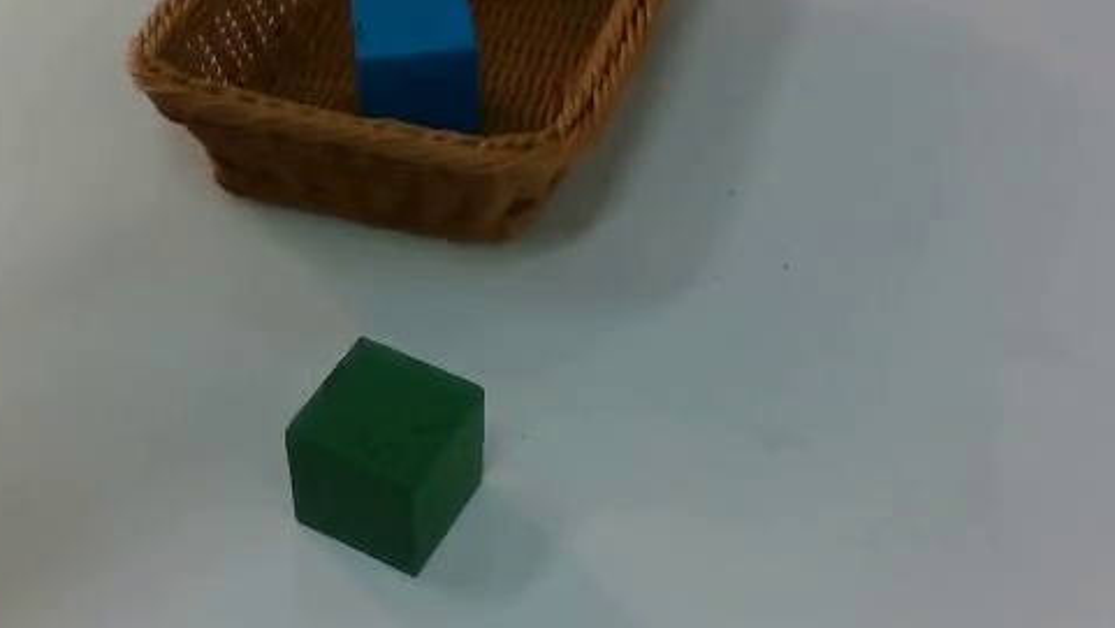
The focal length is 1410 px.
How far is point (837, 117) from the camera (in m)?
0.628
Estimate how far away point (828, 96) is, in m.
0.638
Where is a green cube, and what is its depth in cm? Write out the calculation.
Position in the image: (385, 455)
Edge pixels: (342, 541), (428, 364)
Apparent size = sqrt((428 - 342)**2 + (541 - 364)**2) = 197 px
Physical size ~ 6.7 cm
Distance = focal length * physical size / apparent size = 1410 * 6.7 / 197 = 48.0 cm
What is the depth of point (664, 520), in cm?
48.6
